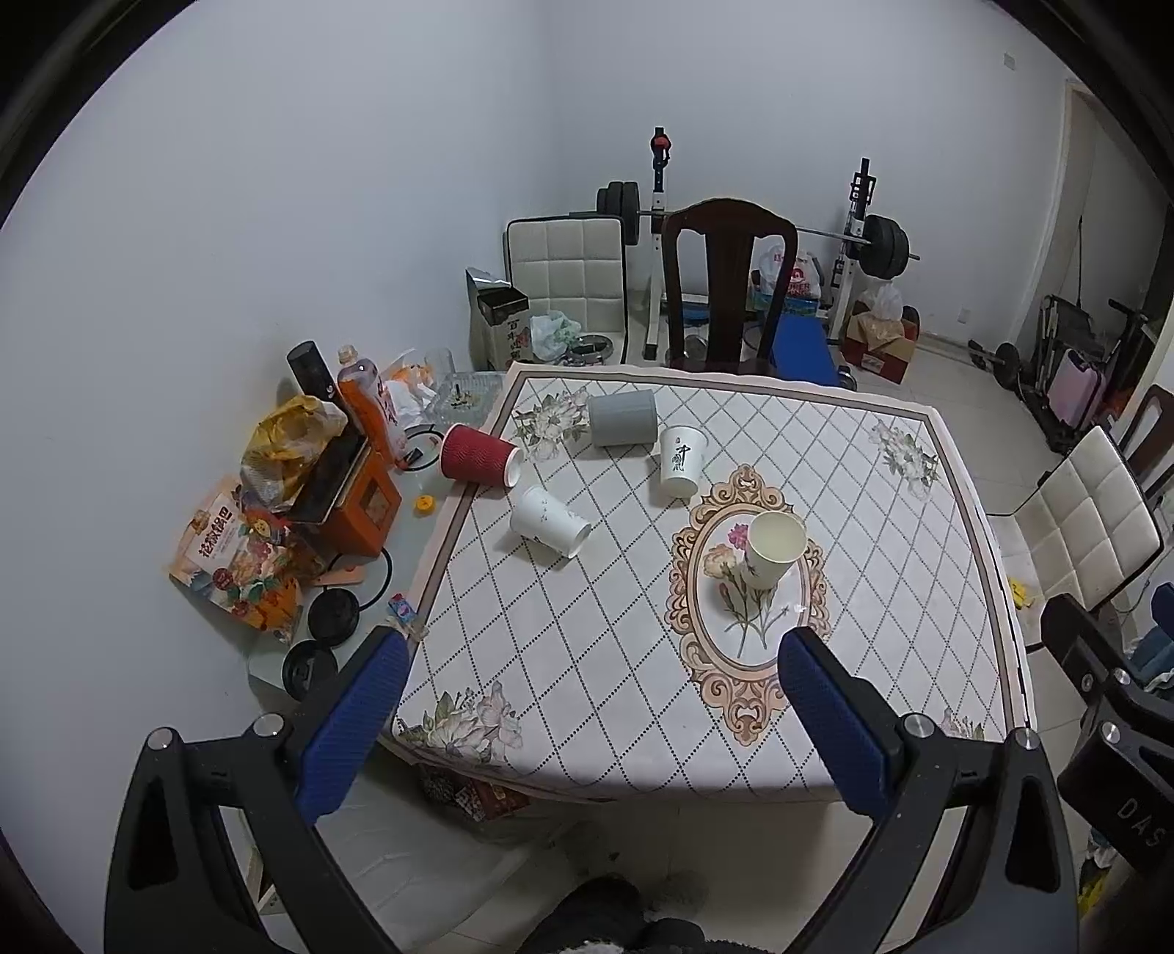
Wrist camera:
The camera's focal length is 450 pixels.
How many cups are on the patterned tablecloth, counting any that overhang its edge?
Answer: There are five cups.
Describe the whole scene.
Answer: A room with plain white walls has a table covered by a cloth with a diamond and floral pattern, with paper cups scattered on it. Bags, a bottle and other clutter sit along the left side, and chairs and a barbell on a rack stand behind the table. The dark arms of a gripper with blue pads reach in from the bottom.
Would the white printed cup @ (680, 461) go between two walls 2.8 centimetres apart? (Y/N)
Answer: N
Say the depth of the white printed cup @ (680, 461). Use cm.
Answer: 62.3 centimetres
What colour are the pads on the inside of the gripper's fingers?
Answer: Dark blue
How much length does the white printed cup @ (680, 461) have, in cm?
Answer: 10.9 centimetres
